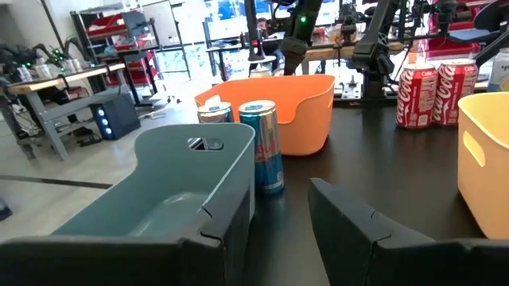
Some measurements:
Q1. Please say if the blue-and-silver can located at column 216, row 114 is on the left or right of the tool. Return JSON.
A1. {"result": "left"}

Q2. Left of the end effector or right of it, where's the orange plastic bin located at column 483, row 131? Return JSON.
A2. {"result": "right"}

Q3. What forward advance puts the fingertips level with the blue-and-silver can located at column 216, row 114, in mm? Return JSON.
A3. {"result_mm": 286}

